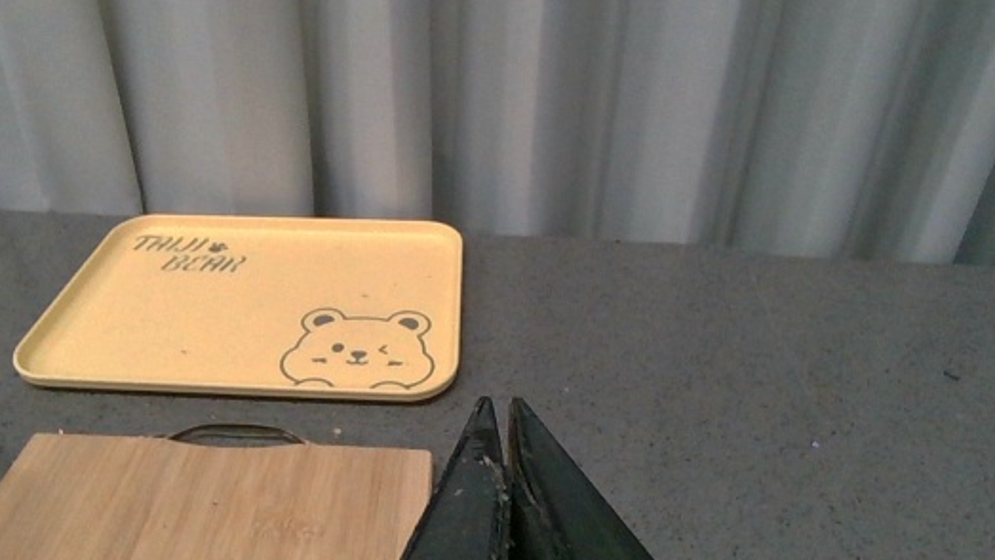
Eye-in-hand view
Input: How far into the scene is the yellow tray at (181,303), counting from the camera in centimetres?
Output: 59.9 centimeters.
